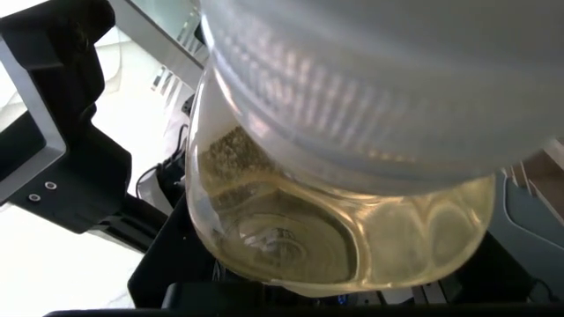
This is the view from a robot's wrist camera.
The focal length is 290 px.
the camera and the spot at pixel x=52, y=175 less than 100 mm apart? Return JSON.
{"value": false}
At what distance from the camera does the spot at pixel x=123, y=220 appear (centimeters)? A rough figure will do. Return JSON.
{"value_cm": 29}
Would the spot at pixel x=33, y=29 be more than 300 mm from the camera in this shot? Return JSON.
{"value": false}
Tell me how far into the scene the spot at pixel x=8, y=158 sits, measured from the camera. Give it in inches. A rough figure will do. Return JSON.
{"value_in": 8}
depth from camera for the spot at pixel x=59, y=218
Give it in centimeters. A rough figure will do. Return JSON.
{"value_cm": 25}
